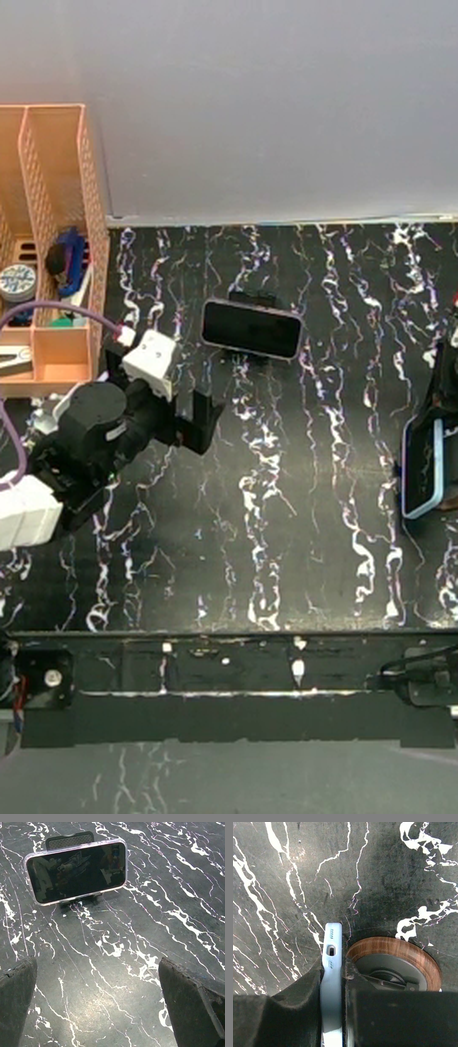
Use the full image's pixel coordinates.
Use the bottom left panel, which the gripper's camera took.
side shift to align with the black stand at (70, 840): Left: 0.04 meters
